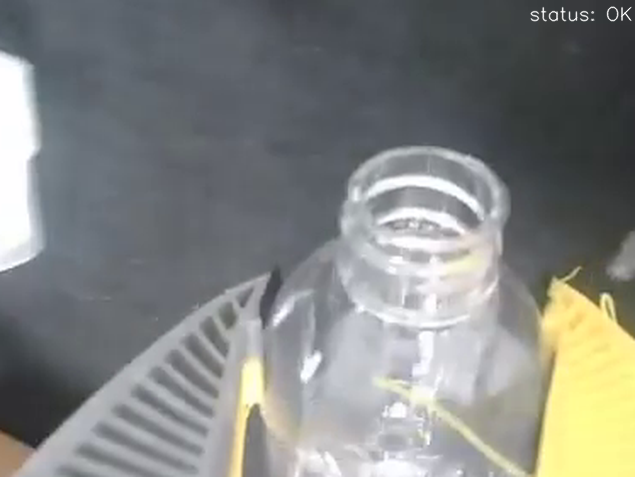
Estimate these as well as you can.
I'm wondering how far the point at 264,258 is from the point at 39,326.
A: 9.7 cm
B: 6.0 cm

B

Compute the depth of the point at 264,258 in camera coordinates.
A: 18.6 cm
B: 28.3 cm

A

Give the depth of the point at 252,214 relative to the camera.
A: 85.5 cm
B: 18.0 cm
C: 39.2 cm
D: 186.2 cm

B

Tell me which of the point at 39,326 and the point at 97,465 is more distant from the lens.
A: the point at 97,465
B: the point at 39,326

B

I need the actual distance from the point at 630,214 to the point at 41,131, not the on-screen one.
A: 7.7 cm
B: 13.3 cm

B

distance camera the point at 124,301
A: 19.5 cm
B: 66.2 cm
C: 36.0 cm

A

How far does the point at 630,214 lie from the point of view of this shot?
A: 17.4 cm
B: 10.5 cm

A

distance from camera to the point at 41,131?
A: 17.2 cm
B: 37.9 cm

A

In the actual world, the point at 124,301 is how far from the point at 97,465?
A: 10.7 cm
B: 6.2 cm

A

